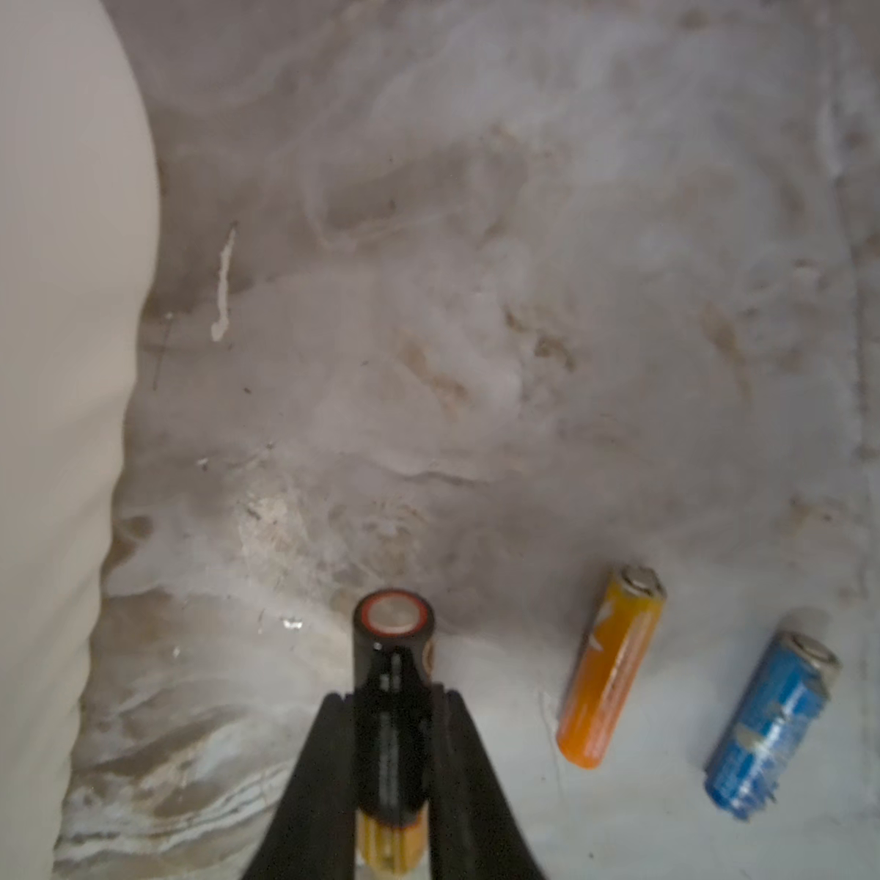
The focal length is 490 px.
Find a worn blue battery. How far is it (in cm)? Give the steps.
Position in the image: (788, 688)
Edges: (726, 810), (815, 640)
Span in pixels = √((815 - 726)² + (810 - 640)²) = 192 px
Actual span ≈ 4.3 cm
Distance = focal length × actual span / span in pixels = 490 × 4.3 / 192 = 11.0 cm
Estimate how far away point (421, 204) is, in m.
0.083
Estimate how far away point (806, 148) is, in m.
0.080
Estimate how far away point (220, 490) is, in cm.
10.0
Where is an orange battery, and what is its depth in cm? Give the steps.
Position in the image: (627, 618)
Edges: (572, 763), (646, 568)
Span in pixels = √((646 - 572)² + (763 - 568)²) = 209 px
Actual span ≈ 4.4 cm
Distance = focal length × actual span / span in pixels = 490 × 4.4 / 209 = 10.3 cm
